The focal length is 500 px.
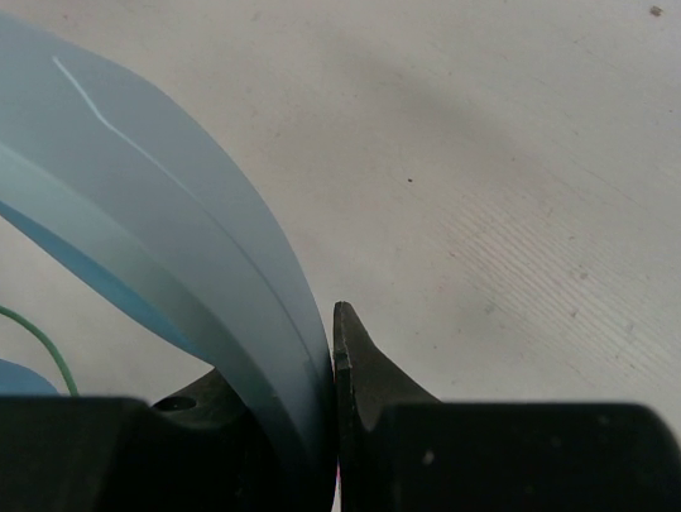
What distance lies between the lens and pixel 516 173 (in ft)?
0.976

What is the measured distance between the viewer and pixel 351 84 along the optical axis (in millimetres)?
329

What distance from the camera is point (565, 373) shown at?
28.2cm

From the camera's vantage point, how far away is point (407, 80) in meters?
0.319

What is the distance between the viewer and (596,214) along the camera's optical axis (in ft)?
0.932

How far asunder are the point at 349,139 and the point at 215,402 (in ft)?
0.889

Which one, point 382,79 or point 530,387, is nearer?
point 530,387

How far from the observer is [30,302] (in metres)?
0.386

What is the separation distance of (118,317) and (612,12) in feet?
1.256

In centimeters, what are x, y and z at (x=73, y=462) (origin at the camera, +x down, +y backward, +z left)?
(1.3, -3.1, 1.7)

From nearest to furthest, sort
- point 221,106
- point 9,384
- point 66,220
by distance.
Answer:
point 66,220, point 9,384, point 221,106

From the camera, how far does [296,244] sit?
33.2 centimetres

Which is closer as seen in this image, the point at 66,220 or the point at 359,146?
the point at 66,220

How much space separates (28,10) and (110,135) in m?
0.457

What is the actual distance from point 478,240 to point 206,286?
0.257 meters

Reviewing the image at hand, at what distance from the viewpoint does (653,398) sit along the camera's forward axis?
0.270 m

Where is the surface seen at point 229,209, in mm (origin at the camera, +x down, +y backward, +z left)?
(-7, -80, 18)

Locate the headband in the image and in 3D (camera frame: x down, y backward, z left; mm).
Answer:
(188, 264), at (1, -64, 20)
